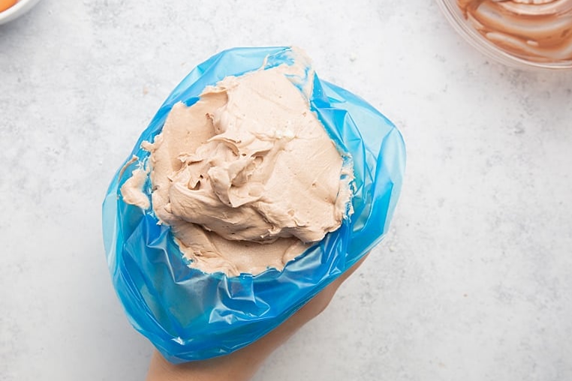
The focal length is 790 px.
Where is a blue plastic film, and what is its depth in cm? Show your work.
Pixel: (247, 297)
Edge pixels: (134, 326), (382, 115)
Size in pixels = √((382 − 134)² + (326 − 115)²) = 326 px
Physical size ≈ 16.0 cm
Depth = focal length × physical size ÷ size in pixels = 790 × 16.0 ÷ 326 = 38.8 cm
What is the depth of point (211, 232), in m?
0.363
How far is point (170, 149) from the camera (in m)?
0.365
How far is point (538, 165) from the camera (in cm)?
49.6
